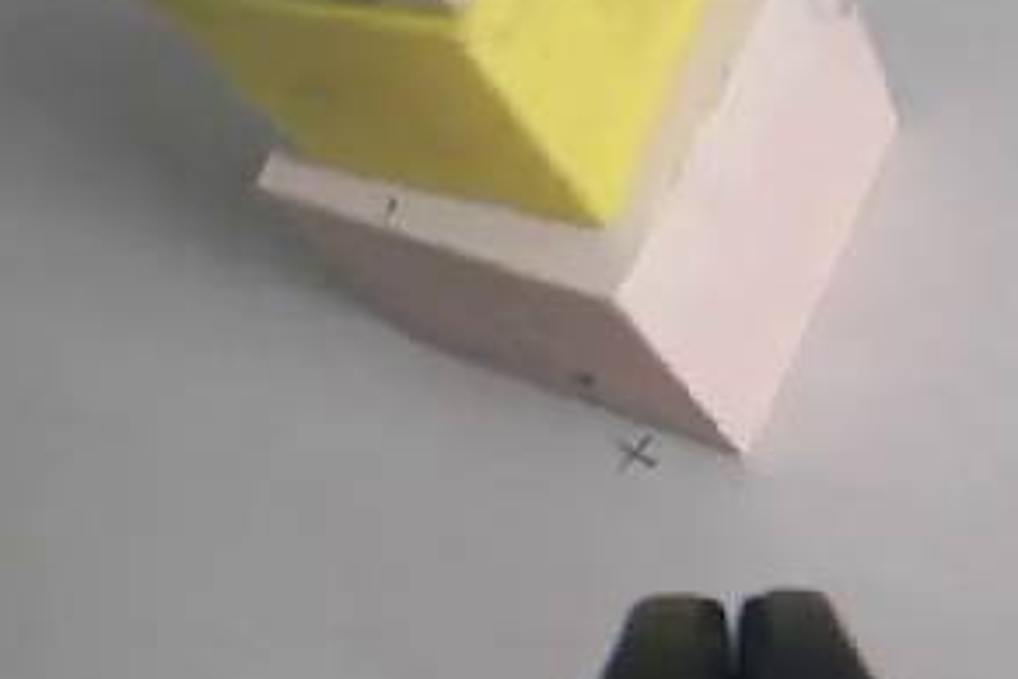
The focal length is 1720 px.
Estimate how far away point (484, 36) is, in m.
0.243
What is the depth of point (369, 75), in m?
0.262
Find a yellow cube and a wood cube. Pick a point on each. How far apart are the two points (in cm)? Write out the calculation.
Yellow cube: at (519, 99), depth ≈ 25.6 cm
Wood cube: at (666, 313), depth ≈ 29.9 cm
Gap in the image plane ≈ 3.9 cm
Depth gap = 29.9 - 25.6 = 4.3 cm
Distance = √(gap in the image plane² + depth gap²) = √(3.9² + 4.3²) = 5.8 cm
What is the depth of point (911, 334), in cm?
35.5
